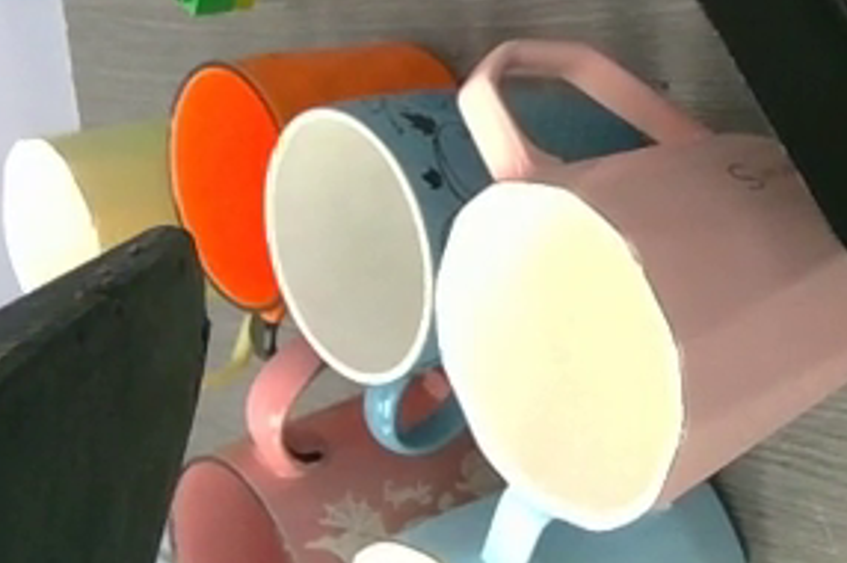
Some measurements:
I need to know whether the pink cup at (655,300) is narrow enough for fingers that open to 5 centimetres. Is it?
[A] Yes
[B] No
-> B
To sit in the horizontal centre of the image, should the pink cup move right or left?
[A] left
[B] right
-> A
